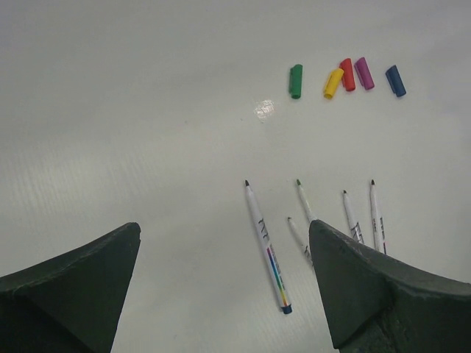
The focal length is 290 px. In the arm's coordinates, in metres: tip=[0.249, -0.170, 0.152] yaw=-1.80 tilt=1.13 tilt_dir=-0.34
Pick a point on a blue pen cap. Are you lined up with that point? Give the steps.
Blue pen cap: at (393, 75)
Where the gripper would land, going straight down: (198, 244)
Offset right in the image ~ 0.245 m
Offset up in the image ~ 0.217 m
Image right, in the arm's axes = (cos(yaw), sin(yaw)) = (cos(-1.80), sin(-1.80)) = (-0.227, -0.974)
Image up, in the arm's axes = (-sin(yaw), cos(yaw)) = (0.974, -0.227)
Move = offset right * image right + offset up * image up = 0.245 * (-0.227, -0.974) + 0.217 * (0.974, -0.227) = (0.156, -0.288) m
Target = tip + move = (0.249, -0.170) + (0.156, -0.288) = (0.405, -0.458) m
Length of the move = sqrt(0.156**2 + (-0.288)**2) = 0.328 m
Lined up (within 0.02 m)? 0.328 >= 0.02, so no
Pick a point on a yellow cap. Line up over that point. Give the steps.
Yellow cap: at (335, 76)
Where the gripper would land, going straight down: (198, 244)
Offset right in the image ~ 0.159 m
Offset up in the image ~ 0.200 m
Image right, in the arm's axes = (cos(yaw), sin(yaw)) = (cos(-1.80), sin(-1.80)) = (-0.227, -0.974)
Image up, in the arm's axes = (-sin(yaw), cos(yaw)) = (0.974, -0.227)
Move = offset right * image right + offset up * image up = 0.159 * (-0.227, -0.974) + 0.200 * (0.974, -0.227) = (0.159, -0.200) m
Target = tip + move = (0.249, -0.170) + (0.159, -0.200) = (0.408, -0.370) m
Length of the move = sqrt(0.159**2 + (-0.200)**2) = 0.256 m
Lined up before the move (within 0.02 m)? 0.256 >= 0.02, so no
